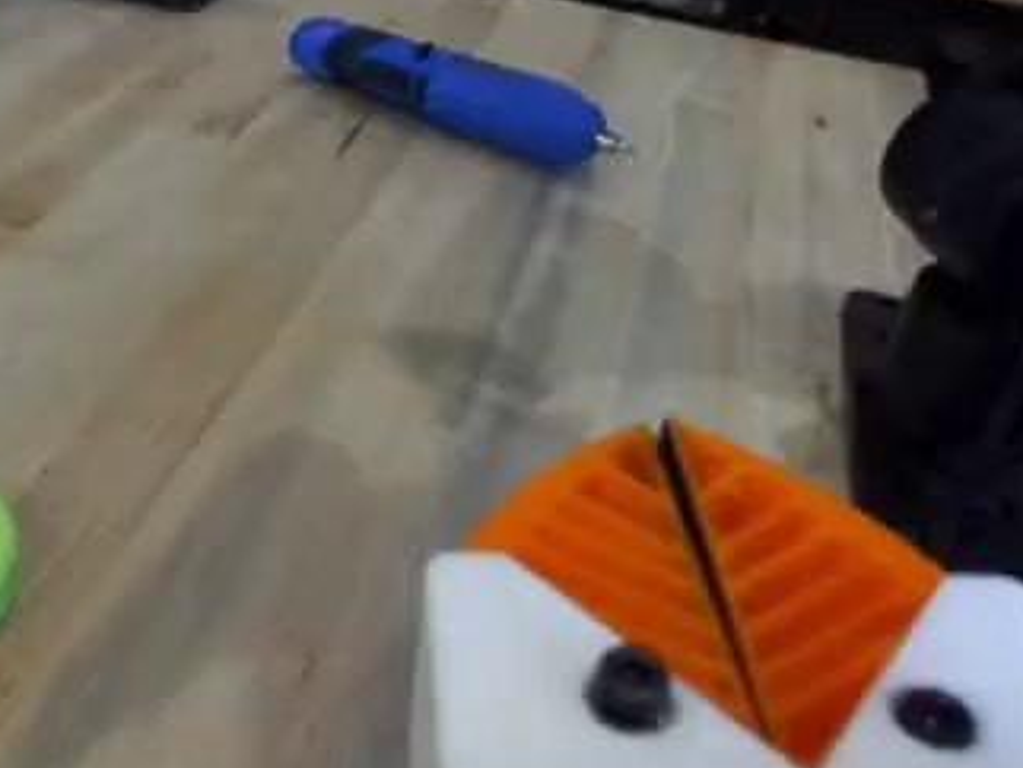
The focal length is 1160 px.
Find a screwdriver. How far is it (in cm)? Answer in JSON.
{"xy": [487, 103], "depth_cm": 65.1}
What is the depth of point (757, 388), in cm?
51.0
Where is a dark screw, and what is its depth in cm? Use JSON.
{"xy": [627, 693], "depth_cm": 10.9}
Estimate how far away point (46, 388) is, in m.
0.45
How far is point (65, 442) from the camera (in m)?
0.43
